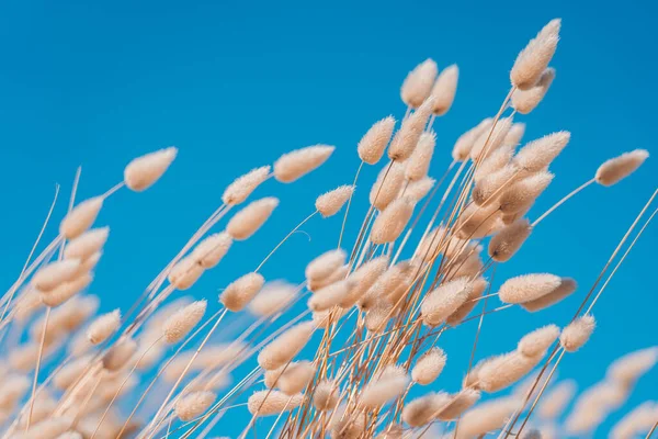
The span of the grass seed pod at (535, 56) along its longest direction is four centimetres.
